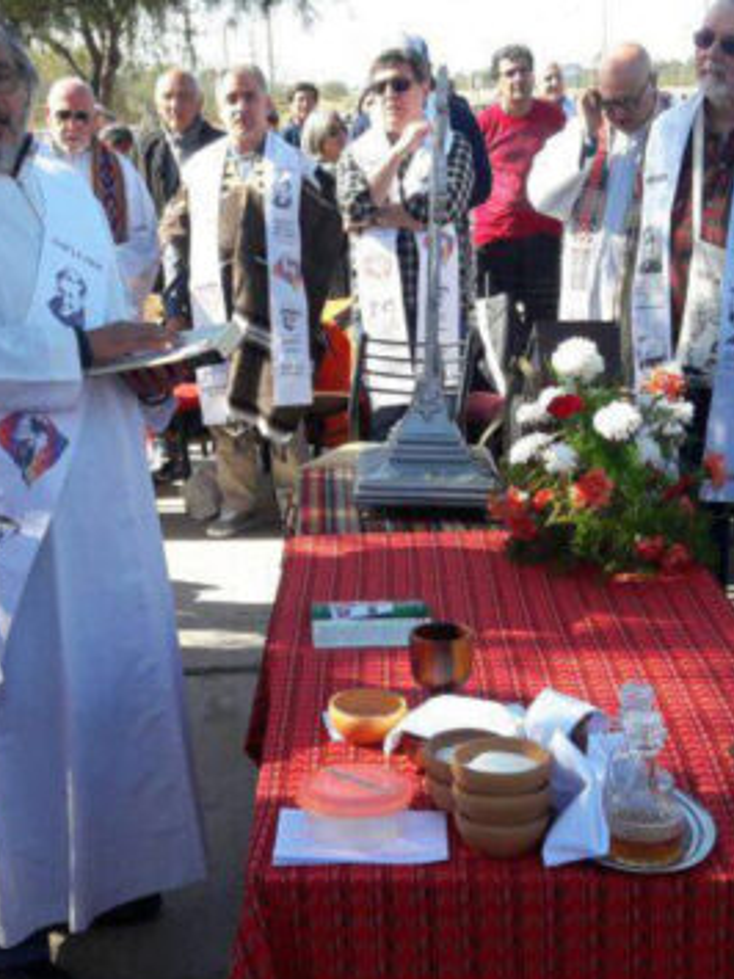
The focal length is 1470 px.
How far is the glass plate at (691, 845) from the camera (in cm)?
210.5
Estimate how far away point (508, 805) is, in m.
2.094
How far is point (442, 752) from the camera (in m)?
2.303
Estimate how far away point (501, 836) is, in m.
2.097
